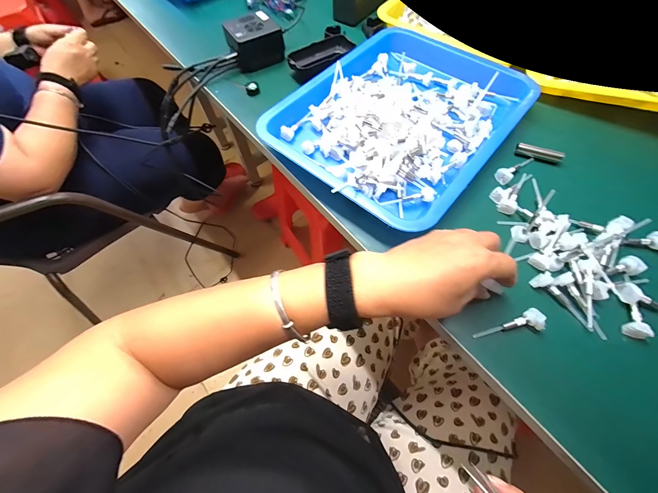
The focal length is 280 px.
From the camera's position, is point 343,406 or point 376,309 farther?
point 343,406

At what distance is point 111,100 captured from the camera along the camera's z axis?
0.822 meters

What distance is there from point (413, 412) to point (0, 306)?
65.99 inches

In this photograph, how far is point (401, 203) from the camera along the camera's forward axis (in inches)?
12.82

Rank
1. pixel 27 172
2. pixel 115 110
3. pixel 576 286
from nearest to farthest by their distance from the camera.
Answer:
pixel 576 286 → pixel 27 172 → pixel 115 110

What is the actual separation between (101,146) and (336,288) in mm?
698

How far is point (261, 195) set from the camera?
1.251m

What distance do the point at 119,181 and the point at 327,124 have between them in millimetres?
569

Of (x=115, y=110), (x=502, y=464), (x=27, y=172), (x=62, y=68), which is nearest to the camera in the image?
(x=502, y=464)

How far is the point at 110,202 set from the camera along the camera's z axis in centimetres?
65.6

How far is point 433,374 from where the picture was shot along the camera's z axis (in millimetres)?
547

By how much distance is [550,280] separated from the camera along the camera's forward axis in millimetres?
280

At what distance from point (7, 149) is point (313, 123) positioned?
543 millimetres

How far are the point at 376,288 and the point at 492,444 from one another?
1.290 ft

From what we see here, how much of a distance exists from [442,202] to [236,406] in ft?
1.298

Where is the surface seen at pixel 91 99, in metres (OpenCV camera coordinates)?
(-0.653, -0.405, 0.778)

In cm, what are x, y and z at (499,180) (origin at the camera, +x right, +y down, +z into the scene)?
(21.0, -8.1, 34.8)

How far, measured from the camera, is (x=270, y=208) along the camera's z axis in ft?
3.923

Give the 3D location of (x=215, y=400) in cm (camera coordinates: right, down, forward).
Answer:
(-17.0, 23.1, 42.3)

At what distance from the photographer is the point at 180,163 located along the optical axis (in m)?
0.740

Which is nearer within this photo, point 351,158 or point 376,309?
point 376,309

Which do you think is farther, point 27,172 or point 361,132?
point 27,172

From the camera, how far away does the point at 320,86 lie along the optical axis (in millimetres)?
407
